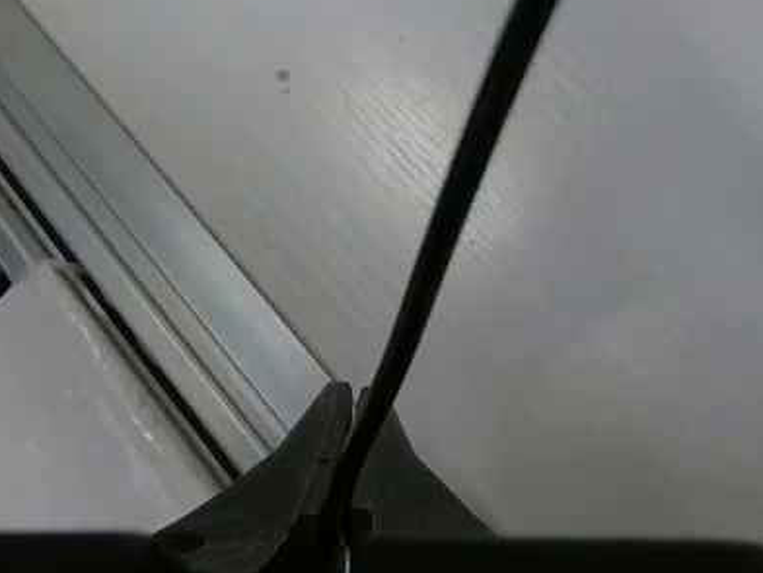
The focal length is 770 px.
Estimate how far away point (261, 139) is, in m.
0.22
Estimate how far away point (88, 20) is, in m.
0.24
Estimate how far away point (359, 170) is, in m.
0.21
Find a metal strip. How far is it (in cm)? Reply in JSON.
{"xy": [236, 361], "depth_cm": 21.2}
